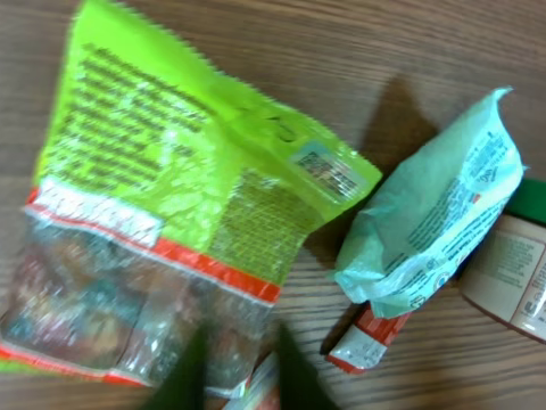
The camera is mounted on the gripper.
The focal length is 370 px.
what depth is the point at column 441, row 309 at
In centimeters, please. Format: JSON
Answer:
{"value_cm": 27.5}
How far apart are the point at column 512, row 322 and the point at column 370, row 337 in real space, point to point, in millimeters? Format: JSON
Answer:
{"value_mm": 78}
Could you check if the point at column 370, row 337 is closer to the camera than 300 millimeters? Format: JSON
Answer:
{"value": true}
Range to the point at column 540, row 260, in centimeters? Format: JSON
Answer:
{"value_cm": 21.2}
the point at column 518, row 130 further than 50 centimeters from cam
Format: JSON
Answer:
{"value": false}
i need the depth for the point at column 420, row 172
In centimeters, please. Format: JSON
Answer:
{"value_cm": 19.7}
